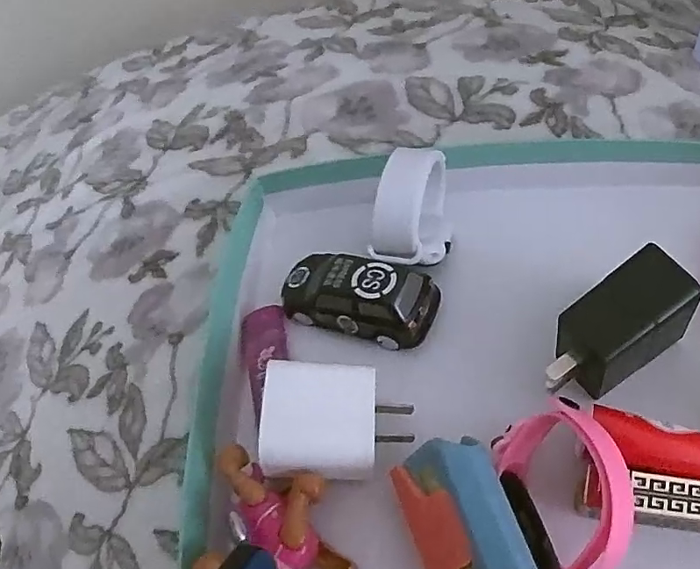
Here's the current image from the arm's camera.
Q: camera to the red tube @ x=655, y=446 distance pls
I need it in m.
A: 0.154 m
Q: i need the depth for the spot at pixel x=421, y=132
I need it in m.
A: 0.318 m
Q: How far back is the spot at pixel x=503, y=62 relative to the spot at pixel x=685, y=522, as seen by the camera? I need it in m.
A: 0.205 m
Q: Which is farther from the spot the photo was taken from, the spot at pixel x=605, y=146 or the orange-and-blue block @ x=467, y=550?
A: The spot at pixel x=605, y=146
